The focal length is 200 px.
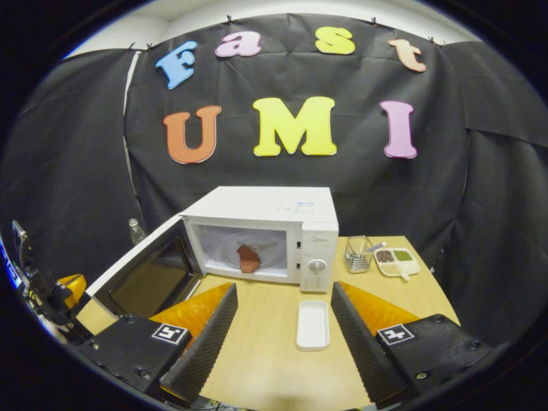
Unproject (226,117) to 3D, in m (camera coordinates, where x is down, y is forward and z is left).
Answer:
(-0.461, 0.788, 0.219)

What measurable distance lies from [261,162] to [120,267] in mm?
732

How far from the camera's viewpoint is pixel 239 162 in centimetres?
86.5

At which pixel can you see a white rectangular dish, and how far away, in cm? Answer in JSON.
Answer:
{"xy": [312, 324], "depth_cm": 38.0}

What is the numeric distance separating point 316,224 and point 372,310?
1.098 feet

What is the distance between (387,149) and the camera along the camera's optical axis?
71.7 cm

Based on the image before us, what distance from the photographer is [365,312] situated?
8.7 centimetres

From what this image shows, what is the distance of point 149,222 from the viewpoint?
3.335ft

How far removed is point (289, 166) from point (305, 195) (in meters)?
0.297

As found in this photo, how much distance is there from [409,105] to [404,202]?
0.533m

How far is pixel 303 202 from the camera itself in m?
0.550

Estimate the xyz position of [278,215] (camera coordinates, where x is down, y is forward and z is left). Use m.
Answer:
(0.027, 0.473, -0.010)

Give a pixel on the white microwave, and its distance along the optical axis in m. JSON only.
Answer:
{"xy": [277, 209], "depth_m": 0.507}

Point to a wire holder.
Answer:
(358, 254)

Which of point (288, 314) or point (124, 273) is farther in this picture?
point (288, 314)

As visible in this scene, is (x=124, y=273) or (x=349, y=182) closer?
(x=124, y=273)

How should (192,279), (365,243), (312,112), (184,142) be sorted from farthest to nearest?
(184,142) > (312,112) > (365,243) > (192,279)

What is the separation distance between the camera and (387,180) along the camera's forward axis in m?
0.765

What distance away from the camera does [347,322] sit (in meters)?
0.091

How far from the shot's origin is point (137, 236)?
0.504 metres
